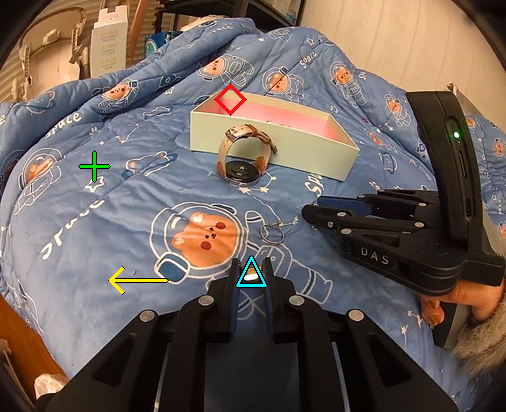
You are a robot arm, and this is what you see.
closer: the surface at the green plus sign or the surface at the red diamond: the surface at the green plus sign
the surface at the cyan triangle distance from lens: 116 mm
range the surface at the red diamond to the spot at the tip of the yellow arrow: 322 mm
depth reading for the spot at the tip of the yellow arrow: 90 mm
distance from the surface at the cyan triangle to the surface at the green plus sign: 195 mm
